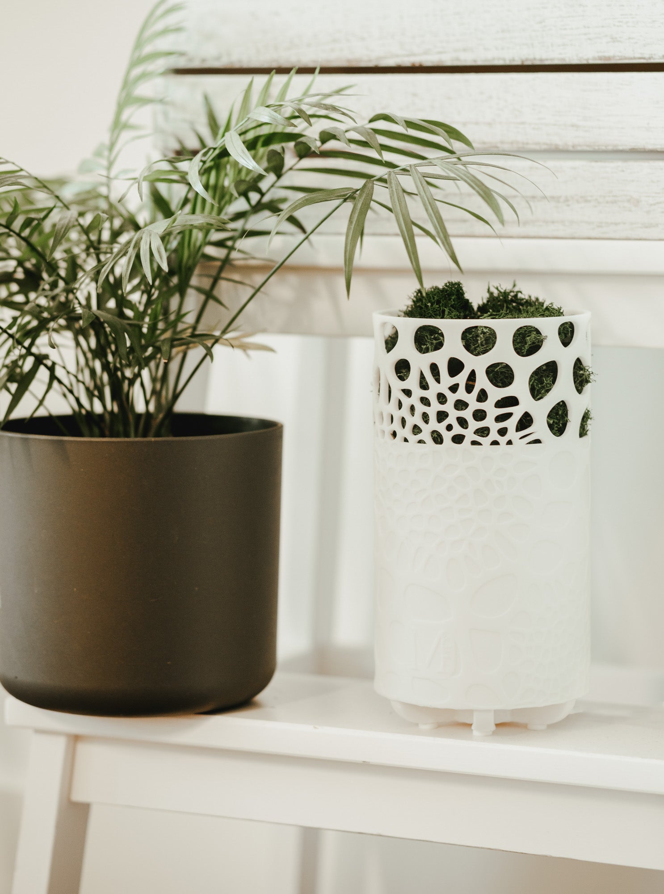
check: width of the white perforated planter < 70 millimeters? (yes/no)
no

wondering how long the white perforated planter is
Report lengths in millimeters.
225 millimeters

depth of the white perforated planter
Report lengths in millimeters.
718 millimeters

